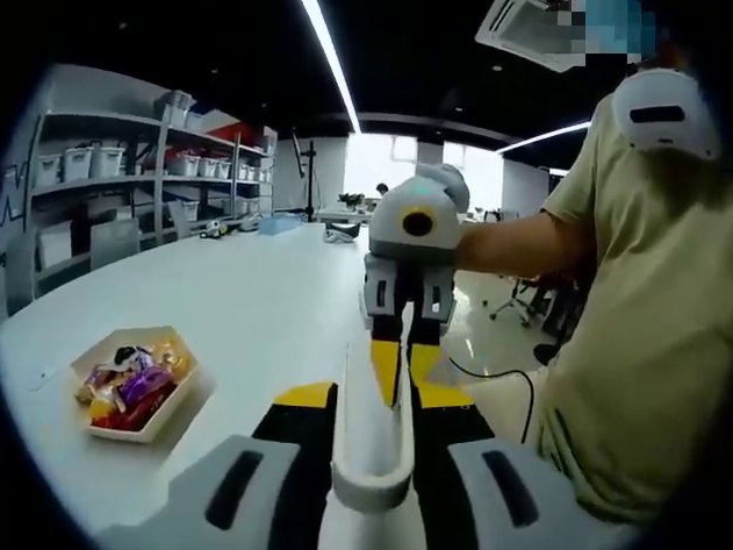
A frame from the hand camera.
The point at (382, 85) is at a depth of 2915 mm.
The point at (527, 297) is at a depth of 2500 mm.
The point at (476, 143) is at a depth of 4666 mm.
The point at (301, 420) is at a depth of 71 mm.
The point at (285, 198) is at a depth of 4531 mm.
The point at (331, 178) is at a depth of 5203 mm.
